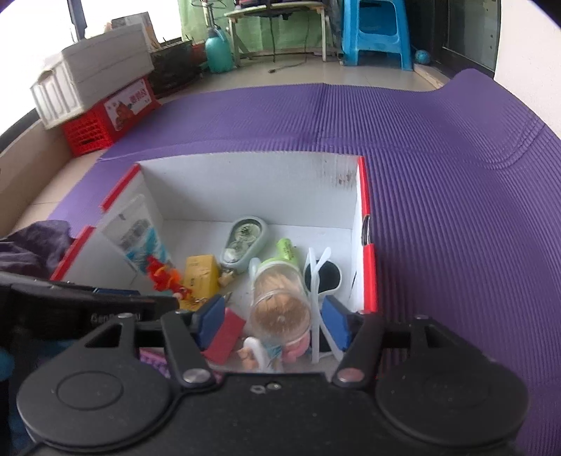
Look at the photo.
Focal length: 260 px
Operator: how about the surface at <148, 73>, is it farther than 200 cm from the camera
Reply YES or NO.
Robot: NO
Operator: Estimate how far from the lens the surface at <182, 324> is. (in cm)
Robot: Roughly 8.0 cm from the viewpoint.
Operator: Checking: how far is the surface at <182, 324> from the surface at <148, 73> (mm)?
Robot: Roughly 1097 mm in a straight line.
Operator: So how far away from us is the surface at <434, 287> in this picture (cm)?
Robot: 25.4 cm from the camera.
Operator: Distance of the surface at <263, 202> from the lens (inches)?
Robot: It's 12.4 in away.
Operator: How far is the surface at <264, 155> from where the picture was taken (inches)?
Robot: That's 10.5 in.
